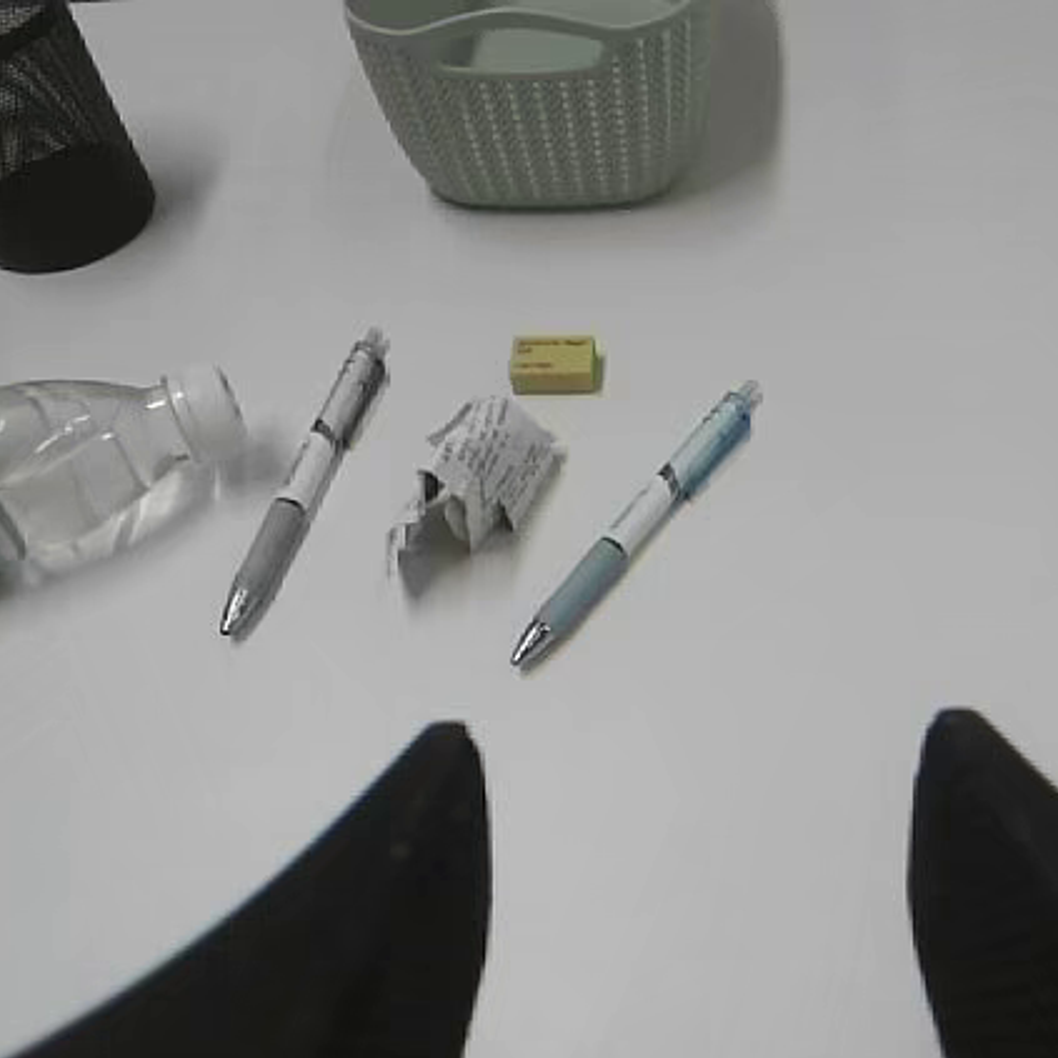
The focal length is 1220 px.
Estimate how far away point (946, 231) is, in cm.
51.7
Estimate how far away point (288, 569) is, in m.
0.424
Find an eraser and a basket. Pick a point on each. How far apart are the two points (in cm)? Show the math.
Eraser: at (546, 363), depth ≈ 46.8 cm
Basket: at (564, 101), depth ≈ 48.3 cm
Difference across the image ≈ 10.5 cm
Depth difference = 48.3 - 46.8 = 1.5 cm
Straight-line distance = √(difference across the image² + depth difference²) = √(10.5² + 1.5²) = 10.6 cm
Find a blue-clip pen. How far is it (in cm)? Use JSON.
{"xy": [724, 426], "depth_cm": 44.6}
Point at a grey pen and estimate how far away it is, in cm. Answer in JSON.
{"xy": [363, 376], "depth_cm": 47.2}
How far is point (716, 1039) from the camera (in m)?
0.323
